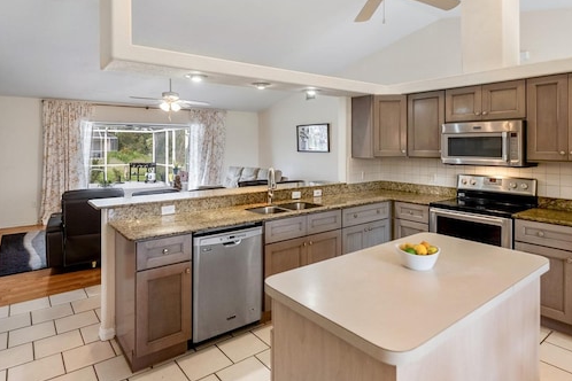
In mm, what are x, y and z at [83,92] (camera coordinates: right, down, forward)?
(-3546, -1723, 6444)

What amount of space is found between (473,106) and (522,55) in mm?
1534

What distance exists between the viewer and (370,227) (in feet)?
12.4

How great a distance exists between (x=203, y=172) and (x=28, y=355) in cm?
627

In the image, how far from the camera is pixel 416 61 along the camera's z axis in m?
5.56

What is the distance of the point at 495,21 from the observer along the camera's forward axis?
3.27m

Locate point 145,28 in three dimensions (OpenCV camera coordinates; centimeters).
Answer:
(-157, -181, 408)

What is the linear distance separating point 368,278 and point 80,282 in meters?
3.48

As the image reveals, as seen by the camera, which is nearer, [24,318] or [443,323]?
[443,323]

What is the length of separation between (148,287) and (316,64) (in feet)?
16.3

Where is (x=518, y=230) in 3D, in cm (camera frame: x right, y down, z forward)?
(192, 33, 300)

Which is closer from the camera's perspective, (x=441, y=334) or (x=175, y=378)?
(x=441, y=334)

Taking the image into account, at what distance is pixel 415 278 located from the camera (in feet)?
5.29

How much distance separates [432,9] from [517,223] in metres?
3.06

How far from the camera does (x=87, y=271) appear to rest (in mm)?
4289

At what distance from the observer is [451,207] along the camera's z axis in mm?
3488

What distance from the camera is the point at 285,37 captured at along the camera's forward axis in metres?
4.89

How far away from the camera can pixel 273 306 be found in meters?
1.59

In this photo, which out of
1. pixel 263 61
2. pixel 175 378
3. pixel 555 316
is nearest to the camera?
pixel 175 378

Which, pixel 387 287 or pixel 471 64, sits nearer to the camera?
pixel 387 287

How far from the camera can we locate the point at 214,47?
4.83 metres

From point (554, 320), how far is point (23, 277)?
203 inches

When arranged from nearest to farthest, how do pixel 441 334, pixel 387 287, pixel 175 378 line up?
1. pixel 441 334
2. pixel 387 287
3. pixel 175 378
